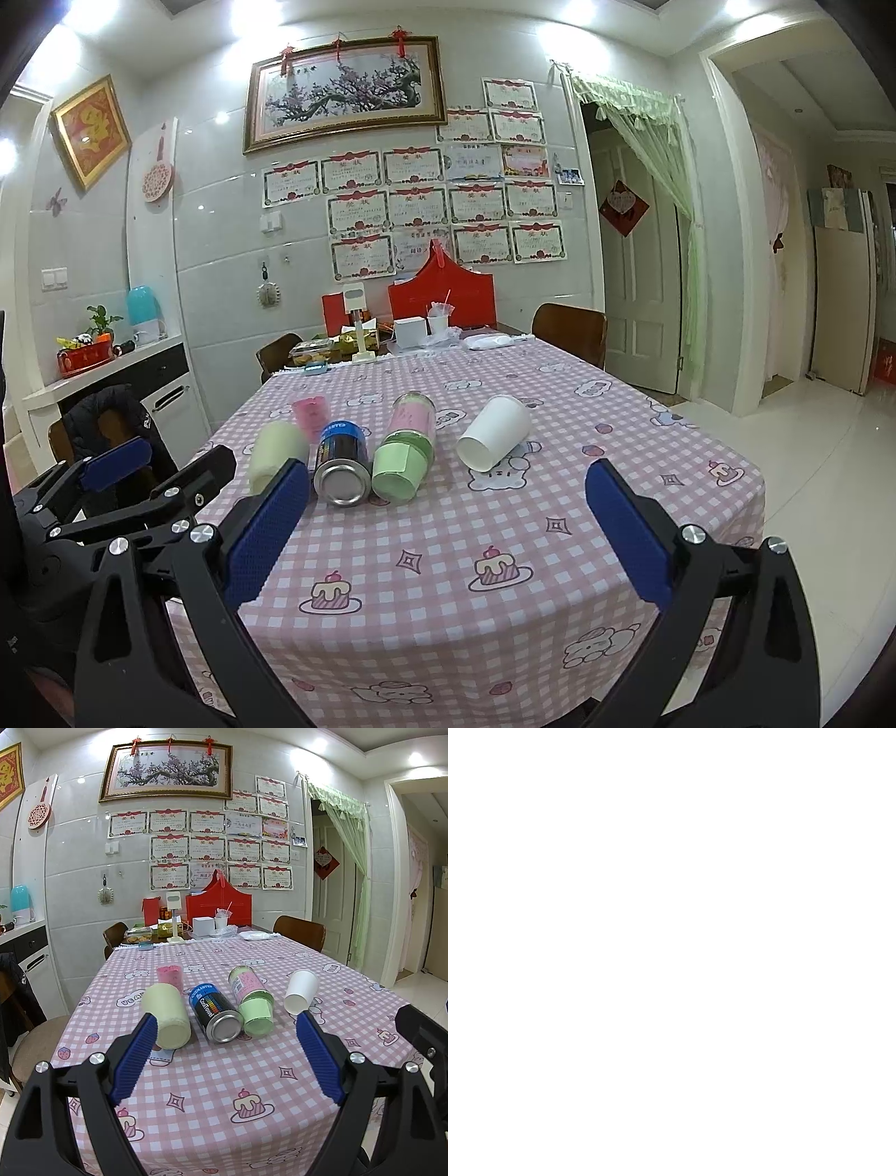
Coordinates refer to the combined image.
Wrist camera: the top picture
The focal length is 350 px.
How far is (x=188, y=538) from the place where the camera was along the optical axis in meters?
0.061

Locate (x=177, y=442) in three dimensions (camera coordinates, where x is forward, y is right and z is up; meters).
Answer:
(1.165, -1.201, -0.348)

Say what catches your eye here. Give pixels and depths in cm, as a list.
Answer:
- pink checkered tablecloth (448, 559): 27.3 cm
- green bottle (403, 449): 37.1 cm

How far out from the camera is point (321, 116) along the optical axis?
47.79 inches

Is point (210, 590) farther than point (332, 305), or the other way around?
point (332, 305)

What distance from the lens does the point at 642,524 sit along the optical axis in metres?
0.075

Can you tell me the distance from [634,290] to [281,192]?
233.8 cm

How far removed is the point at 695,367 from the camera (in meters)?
1.927

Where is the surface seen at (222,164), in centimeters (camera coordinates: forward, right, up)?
(118.4, -107.1, 95.3)

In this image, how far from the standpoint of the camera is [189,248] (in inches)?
49.37

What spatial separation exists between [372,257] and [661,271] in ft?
6.275

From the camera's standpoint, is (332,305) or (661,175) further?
(661,175)

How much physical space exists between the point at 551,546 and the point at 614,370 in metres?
2.613

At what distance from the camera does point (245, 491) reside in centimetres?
38.6

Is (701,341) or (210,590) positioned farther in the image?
(701,341)

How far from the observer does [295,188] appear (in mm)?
1297

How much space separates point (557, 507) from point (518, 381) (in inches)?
15.84

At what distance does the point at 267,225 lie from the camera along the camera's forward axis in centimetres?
131.5
